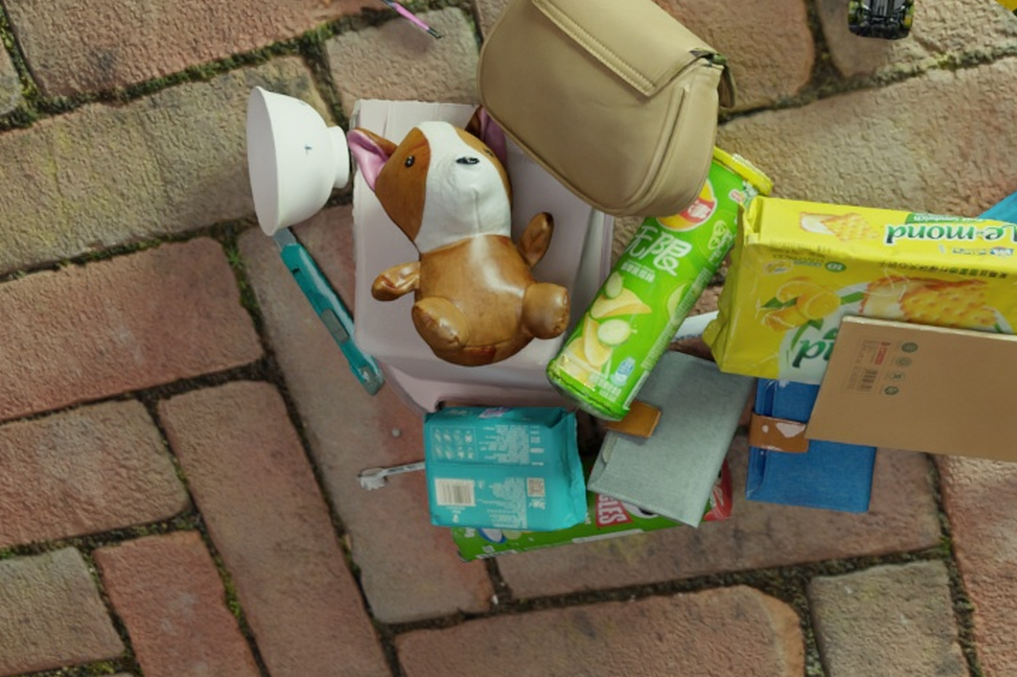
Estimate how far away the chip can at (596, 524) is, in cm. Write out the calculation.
Opposite edges: (458, 553), (734, 489)
Physical span parallel to the image plane ≈ 23.8 cm
Span in pixels = √((734 - 458)² + (553 - 489)²) = 283 px
Focal length ≈ 1300 px
Depth = focal length · physical span / span in pixels = 1300 · 23.8 / 283 = 109.3 cm
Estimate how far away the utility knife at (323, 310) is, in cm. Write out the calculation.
Opposite edges: (280, 230), (380, 390)
Physical span parallel to the image plane ≈ 16.2 cm
Span in pixels = √((380 - 280)² + (390 - 230)²) = 189 px
Depth = focal length · physical span / span in pixels = 1300 · 16.2 / 189 = 111.4 cm
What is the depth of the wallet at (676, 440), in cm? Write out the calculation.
Opposite edges: (701, 358), (641, 507)
Physical span parallel to the image plane ≈ 12.8 cm
Span in pixels = √((701 - 641)² + (507 - 358)²) = 161 px
Depth = focal length · physical span / span in pixels = 1300 · 12.8 / 161 = 103.4 cm
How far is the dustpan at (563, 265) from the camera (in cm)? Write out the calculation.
Opposite edges: (467, 104), (467, 403)
Physical span parallel to the image plane ≈ 24.9 cm
Span in pixels = 403 - 104 = 299 px
Depth = focal length · physical span / span in pixels = 1300 · 24.9 / 299 = 108.3 cm
